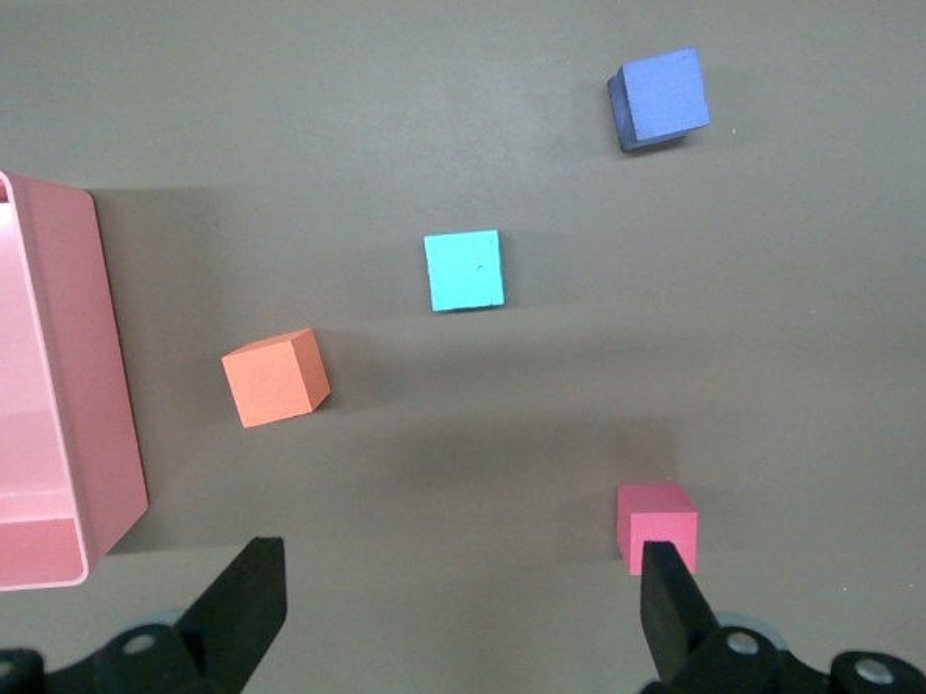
Question: If the wrist camera rolled 180 degrees about its lens axis, on which side of the orange block at [275, 374] would the free block at [658, 93] appear, right or left?
(A) left
(B) right
Answer: A

Question: Placing cropped thumbnails of the orange block at [275, 374] and the free block at [658, 93] side by side in their original left-to-right order, which would be at the right end, the orange block at [275, 374] or the free block at [658, 93]?
(A) the free block
(B) the orange block
Answer: A

